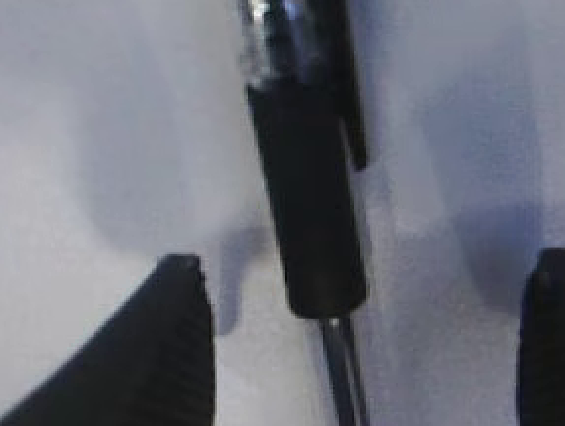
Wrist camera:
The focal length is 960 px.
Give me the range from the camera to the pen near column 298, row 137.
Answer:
Roughly 11.5 centimeters.
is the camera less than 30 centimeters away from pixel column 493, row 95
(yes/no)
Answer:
Yes.
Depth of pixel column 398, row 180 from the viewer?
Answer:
Roughly 12.4 centimeters.
